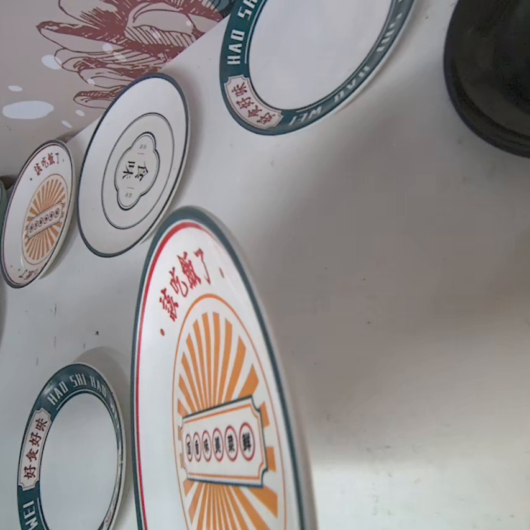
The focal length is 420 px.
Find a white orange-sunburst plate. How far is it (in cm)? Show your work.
Pixel: (40, 196)
Endpoints: (20, 287), (56, 141)
Span in pixels = √((56 − 20)² + (287 − 141)²) = 150 px
Actual span ≈ 17.9 cm
Distance = focal length × actual span / span in pixels = 420 × 17.9 / 150 = 50.1 cm
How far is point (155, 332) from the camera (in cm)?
20.2
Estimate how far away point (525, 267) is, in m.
0.222
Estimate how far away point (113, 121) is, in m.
0.460
